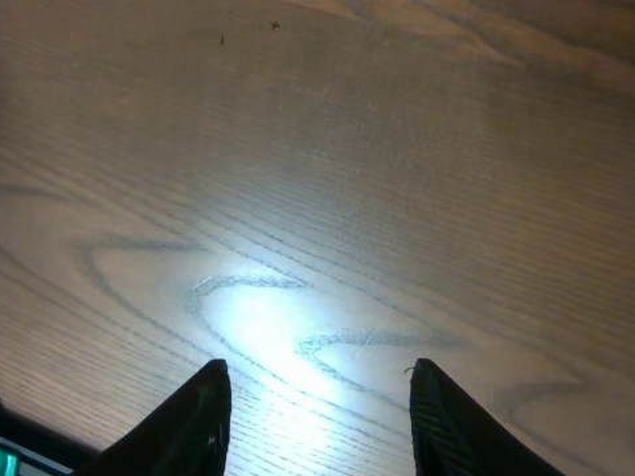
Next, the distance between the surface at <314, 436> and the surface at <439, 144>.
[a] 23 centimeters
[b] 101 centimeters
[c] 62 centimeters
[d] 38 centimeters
[a]
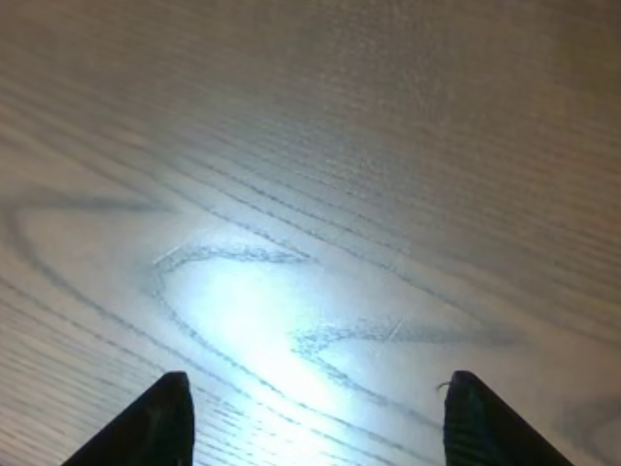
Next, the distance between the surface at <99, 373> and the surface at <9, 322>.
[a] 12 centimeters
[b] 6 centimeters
[b]
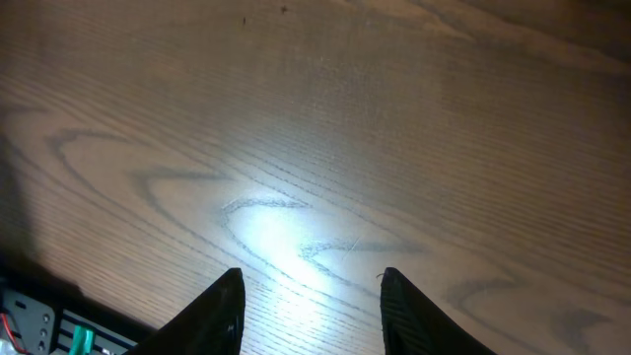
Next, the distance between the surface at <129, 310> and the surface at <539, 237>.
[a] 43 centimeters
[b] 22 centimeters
[a]
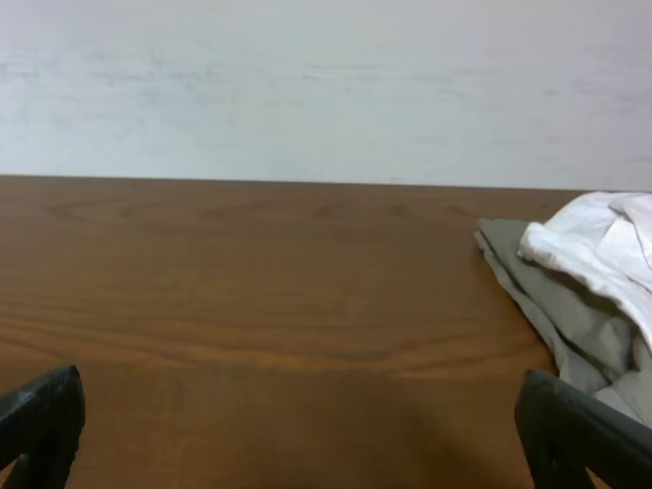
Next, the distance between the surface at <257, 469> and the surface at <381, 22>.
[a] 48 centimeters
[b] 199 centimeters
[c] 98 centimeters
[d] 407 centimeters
[a]
